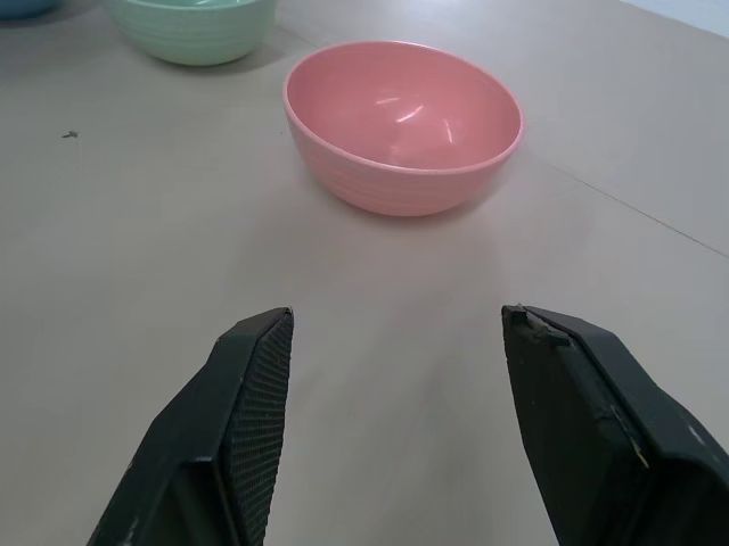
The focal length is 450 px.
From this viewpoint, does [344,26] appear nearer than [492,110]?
No

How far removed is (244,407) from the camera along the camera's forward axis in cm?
6.5

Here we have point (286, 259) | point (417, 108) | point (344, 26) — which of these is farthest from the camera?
point (344, 26)

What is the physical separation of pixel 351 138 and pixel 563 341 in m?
0.24

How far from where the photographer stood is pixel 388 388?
0.18 metres

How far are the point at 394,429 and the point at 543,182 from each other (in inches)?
8.74

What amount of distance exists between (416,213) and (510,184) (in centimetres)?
10.0

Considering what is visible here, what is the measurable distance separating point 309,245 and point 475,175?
0.09m

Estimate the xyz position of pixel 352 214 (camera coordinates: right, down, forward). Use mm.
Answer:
(-4, -34, 264)

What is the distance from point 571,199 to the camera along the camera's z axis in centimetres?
30.3

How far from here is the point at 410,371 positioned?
19.3 centimetres

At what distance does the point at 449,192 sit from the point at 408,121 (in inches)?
4.08

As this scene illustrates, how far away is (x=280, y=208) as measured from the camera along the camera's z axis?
0.26 m

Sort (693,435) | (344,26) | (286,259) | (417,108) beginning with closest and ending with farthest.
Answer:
(693,435) → (286,259) → (417,108) → (344,26)

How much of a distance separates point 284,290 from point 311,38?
28.4cm

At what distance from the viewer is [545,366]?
0.08m

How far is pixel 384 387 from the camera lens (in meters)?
0.18

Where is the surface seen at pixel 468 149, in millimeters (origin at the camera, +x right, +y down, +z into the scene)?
(70, -79, 286)

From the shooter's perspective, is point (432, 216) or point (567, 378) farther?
point (432, 216)

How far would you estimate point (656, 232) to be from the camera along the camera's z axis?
0.29 meters

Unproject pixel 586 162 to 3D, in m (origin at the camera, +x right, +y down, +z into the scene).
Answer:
(0.171, -0.083, 0.334)

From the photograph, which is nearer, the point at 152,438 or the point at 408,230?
the point at 152,438

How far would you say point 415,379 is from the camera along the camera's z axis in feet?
0.62
